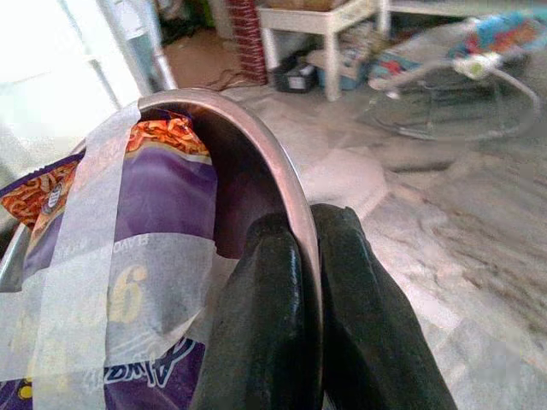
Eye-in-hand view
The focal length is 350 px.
point x=517, y=188 distance from the purple-and-orange snack packet at x=129, y=291: 125.0 centimetres.
point x=22, y=62 range from camera: 84.4 centimetres.
range point x=177, y=170 to point x=54, y=342: 6.0 centimetres.
the purple-and-orange snack packet at x=129, y=291 range from camera: 9.2 centimetres.
direct distance point x=44, y=76–point x=22, y=62: 7.1 centimetres.
point x=177, y=170 camera range: 11.1 centimetres.
line length point x=57, y=19 to point x=285, y=278: 105.2 centimetres.
camera range gap point x=517, y=188 over point x=44, y=76: 22.8 centimetres.
